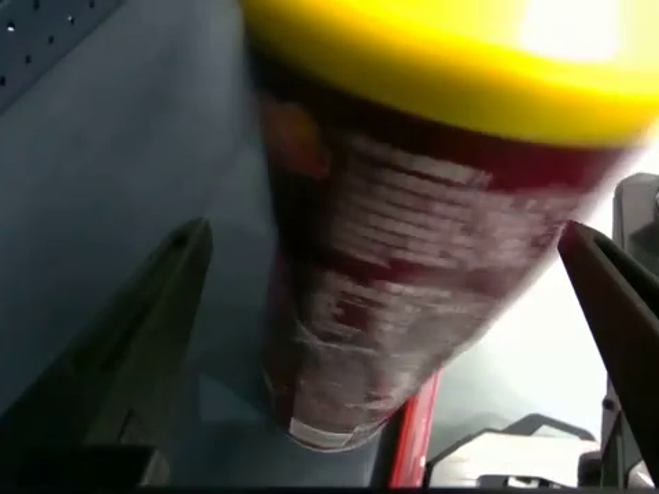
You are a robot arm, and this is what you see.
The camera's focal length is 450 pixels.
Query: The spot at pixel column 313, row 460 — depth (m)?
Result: 0.197 m
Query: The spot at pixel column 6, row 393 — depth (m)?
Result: 0.206 m
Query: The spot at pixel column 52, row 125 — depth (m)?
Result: 0.295 m
